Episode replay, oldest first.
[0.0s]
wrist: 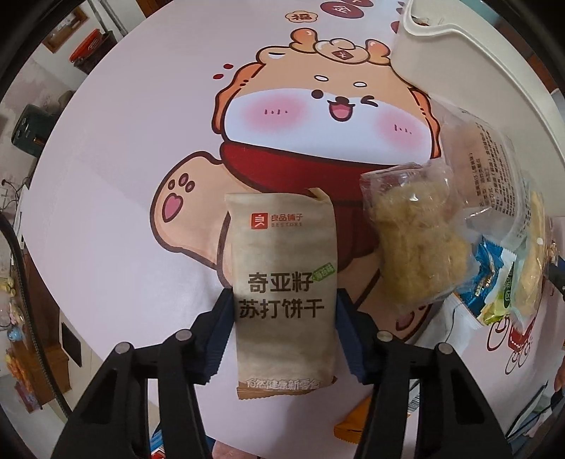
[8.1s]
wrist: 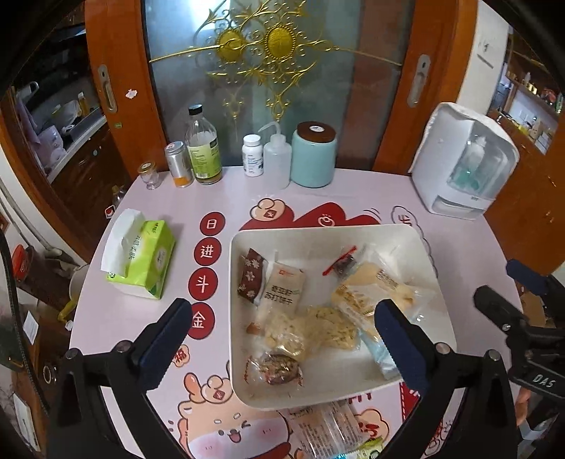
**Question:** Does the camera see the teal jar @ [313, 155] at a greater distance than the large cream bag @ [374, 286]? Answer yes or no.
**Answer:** Yes.

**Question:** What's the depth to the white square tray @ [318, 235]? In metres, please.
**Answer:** 0.34 metres.

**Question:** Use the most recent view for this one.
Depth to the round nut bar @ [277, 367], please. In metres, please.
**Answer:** 0.26 metres.

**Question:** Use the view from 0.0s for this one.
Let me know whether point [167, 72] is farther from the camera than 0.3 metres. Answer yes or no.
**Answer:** No.

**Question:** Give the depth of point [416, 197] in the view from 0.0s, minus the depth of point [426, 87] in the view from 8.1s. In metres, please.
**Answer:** -0.26 metres.

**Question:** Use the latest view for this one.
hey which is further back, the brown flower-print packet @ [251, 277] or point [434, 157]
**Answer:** Point [434, 157].

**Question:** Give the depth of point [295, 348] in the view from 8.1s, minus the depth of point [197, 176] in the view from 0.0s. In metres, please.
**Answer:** 0.13 metres.

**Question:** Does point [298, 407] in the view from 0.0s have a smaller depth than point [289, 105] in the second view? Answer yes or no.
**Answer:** Yes.

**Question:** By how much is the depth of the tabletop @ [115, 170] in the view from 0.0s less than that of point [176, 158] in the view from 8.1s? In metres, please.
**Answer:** 0.30 metres.

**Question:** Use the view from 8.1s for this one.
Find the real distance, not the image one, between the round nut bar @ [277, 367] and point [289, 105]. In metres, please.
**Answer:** 0.53 metres.

